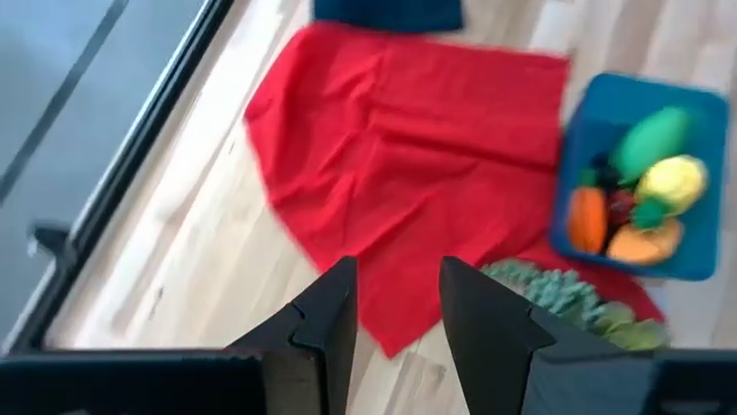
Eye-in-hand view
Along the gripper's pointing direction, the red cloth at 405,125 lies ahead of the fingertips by 36cm.
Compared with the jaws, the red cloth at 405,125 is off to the right.
